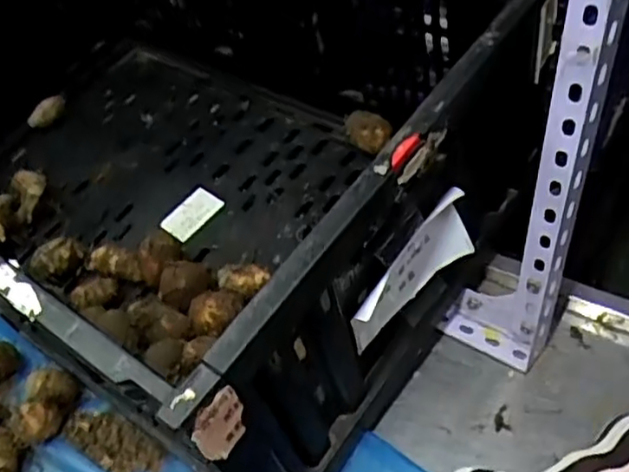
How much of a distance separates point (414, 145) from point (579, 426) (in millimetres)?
277

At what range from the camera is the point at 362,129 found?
0.644 m

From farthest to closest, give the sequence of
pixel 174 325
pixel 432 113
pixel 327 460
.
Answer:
pixel 174 325 > pixel 327 460 > pixel 432 113

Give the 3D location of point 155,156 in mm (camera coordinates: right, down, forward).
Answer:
(-178, -89, 738)

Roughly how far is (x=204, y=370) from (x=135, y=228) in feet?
1.309

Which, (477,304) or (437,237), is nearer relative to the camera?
(437,237)

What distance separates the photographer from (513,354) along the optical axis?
0.557 meters

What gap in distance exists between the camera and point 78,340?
346mm

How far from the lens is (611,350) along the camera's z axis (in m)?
0.556

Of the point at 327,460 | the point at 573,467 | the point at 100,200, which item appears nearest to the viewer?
the point at 573,467

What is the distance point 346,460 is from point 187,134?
0.400 meters

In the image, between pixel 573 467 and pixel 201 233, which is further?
pixel 201 233

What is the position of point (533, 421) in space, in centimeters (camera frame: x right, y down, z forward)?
(17.1, 14.5, 51.8)

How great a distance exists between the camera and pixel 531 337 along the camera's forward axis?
551mm

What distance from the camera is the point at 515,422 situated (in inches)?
20.41

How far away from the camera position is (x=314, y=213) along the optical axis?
0.645m

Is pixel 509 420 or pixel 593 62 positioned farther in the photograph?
pixel 509 420

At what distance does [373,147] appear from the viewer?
646mm

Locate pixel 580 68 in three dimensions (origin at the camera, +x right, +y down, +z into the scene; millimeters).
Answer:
(158, -99, 392)

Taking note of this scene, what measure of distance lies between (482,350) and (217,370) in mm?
313

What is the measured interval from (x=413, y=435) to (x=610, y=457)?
213mm

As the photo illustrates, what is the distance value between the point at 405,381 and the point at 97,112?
0.512 meters

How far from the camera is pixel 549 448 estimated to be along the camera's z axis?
50.1 cm
